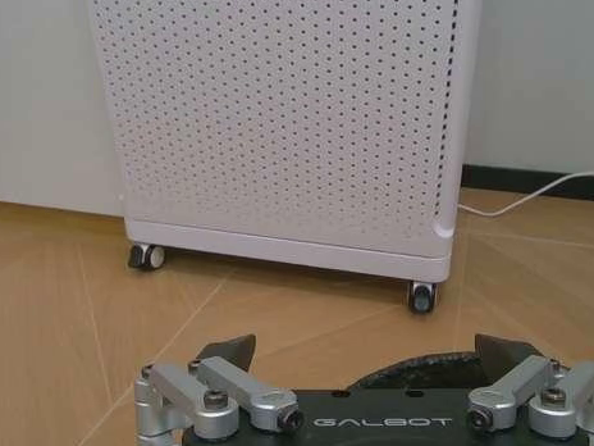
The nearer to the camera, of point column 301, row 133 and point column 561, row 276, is point column 301, row 133.
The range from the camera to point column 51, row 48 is 82.9cm.
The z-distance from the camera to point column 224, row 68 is 70.0cm.
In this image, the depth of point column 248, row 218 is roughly 79.6cm.
